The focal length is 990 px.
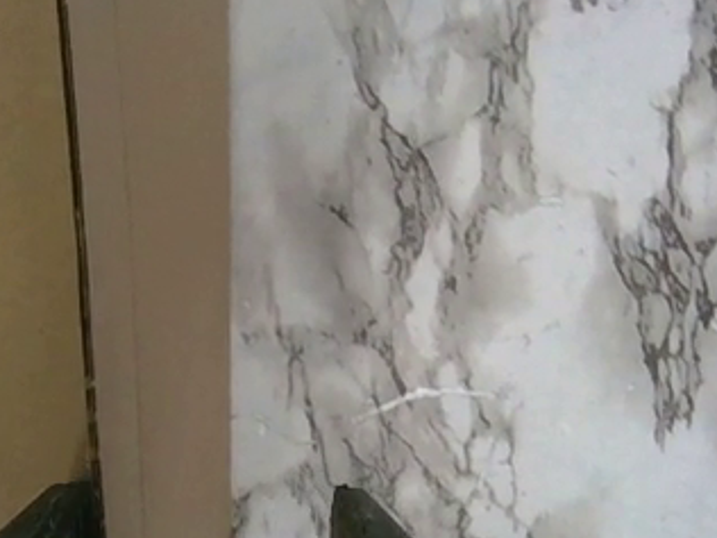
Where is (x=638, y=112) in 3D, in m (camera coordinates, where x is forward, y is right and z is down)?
(0.273, 0.072, -0.040)

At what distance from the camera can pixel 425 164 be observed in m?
0.273

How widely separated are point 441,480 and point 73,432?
0.552 feet

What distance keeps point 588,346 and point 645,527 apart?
0.197 ft

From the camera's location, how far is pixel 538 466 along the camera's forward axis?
0.957 ft

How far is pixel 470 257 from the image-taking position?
0.278 metres

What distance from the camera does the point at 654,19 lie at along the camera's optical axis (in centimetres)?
26.8

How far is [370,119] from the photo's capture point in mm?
270

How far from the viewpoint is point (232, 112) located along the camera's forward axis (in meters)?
0.267

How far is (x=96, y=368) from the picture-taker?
14.1 centimetres

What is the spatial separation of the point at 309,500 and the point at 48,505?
17.3cm

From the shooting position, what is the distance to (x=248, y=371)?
11.08 inches

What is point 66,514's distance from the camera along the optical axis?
0.400 ft

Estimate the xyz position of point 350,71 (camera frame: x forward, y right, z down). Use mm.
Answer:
(267, -3, -51)

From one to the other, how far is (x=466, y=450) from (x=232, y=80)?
12.4cm

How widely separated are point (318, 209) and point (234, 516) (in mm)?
95

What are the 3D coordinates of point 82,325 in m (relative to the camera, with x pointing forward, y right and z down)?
(0.139, -0.040, 0.008)
